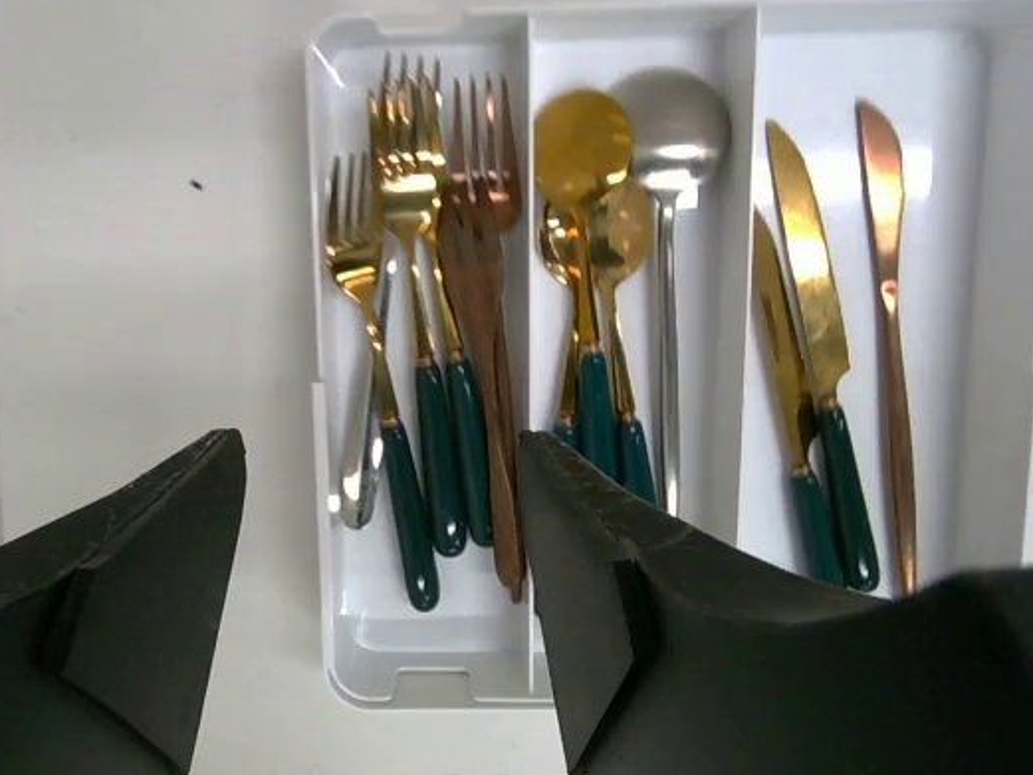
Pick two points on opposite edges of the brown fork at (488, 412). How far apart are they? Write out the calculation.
Actual size ≈ 20.1 cm
Endpoints: (454, 100), (508, 588)
Size in pixels = sqrt((508 - 454)^2 + (588 - 100)^2) = 491 px
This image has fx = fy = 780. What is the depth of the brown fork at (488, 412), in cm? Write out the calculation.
Distance from the camera = focal length * actual size / size in pixels = 780 * 20.1 / 491 = 31.9 cm
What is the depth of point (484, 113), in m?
0.305
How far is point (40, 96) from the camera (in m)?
0.322
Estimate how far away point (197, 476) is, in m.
0.118
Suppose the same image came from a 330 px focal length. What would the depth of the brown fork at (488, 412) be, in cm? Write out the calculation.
Distance from the camera = focal length * actual size / size in pixels = 330 * 20.1 / 491 = 13.5 cm
